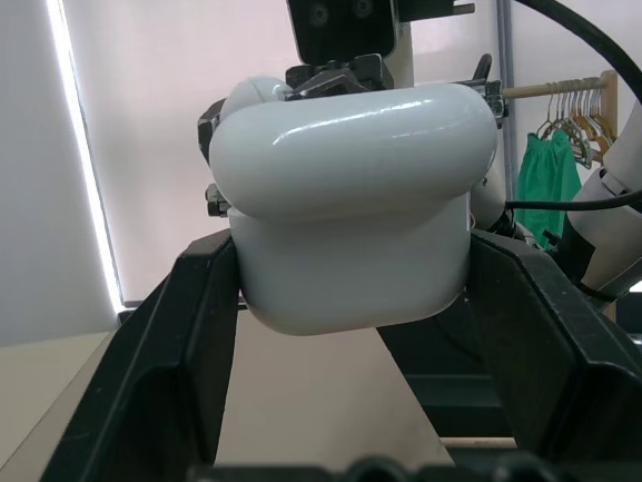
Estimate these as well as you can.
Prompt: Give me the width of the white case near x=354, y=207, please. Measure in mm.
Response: 47 millimetres.

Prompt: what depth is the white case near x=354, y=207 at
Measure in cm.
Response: 8.0 centimetres.

